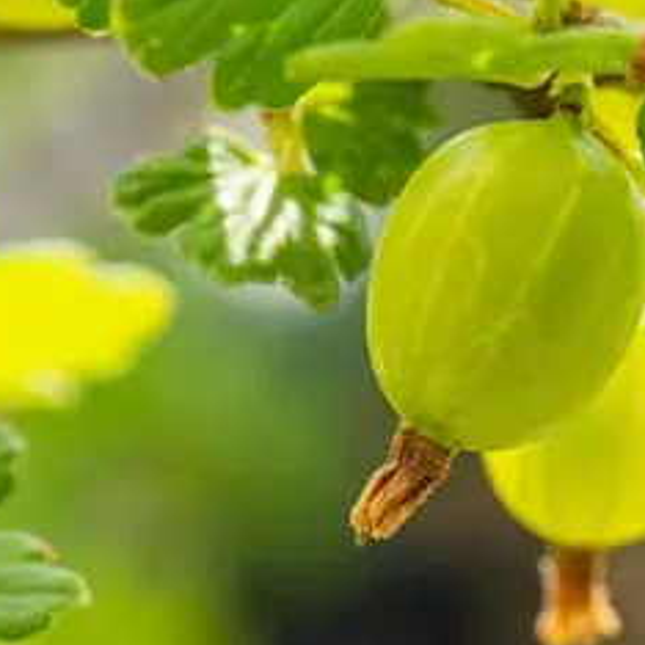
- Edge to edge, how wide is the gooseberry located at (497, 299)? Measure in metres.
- 0.016 m
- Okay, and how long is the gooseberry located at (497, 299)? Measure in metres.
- 0.027 m
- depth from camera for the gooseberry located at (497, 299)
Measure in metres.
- 0.242 m
